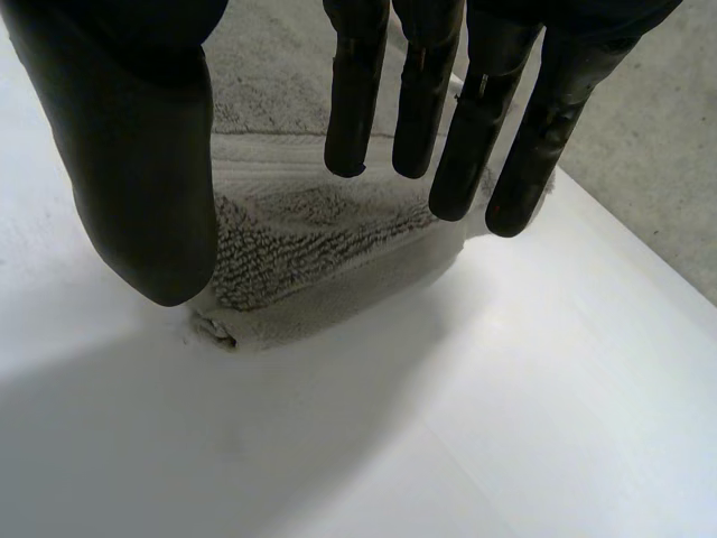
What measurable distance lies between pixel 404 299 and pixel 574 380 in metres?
0.10

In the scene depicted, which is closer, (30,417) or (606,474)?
(30,417)

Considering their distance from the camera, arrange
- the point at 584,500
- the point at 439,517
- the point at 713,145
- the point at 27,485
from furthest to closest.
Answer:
the point at 713,145 > the point at 584,500 > the point at 439,517 > the point at 27,485

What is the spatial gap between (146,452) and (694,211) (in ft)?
2.07

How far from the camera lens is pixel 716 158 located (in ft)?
1.64

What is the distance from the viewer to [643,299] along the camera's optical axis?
1.205 feet

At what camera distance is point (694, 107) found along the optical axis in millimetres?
501

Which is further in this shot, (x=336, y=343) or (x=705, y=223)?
(x=705, y=223)

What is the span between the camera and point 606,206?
573 mm

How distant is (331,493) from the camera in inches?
4.28

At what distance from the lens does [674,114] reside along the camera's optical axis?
51.3cm

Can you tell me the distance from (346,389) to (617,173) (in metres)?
0.56

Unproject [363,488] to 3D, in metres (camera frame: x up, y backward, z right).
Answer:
(-0.058, -0.114, 0.002)

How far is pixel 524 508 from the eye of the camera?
0.14 m

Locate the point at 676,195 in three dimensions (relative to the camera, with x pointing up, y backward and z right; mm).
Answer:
(84, -529, 389)

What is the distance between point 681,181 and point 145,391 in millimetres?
621

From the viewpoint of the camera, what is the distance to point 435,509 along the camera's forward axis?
12.1 cm

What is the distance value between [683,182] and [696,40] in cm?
15.5

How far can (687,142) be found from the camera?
1.678 ft

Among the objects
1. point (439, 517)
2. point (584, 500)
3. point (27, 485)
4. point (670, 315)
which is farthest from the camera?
point (670, 315)

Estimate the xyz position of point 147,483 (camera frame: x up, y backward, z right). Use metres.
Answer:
(-0.045, -0.091, -0.043)

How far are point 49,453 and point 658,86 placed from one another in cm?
64.9

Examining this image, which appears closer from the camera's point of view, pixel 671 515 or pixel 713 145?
pixel 671 515
